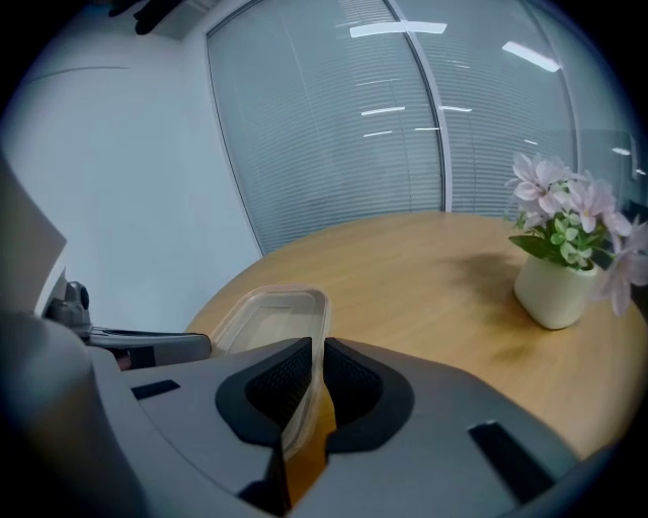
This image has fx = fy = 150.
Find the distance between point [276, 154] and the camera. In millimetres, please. It's 643mm away.
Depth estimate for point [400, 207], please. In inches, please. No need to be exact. Depth: 25in.
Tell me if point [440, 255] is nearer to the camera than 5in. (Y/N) N
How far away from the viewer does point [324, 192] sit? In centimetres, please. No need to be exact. 69cm or so.
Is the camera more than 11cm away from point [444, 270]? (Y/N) Y
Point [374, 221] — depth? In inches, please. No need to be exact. Approximately 22in.
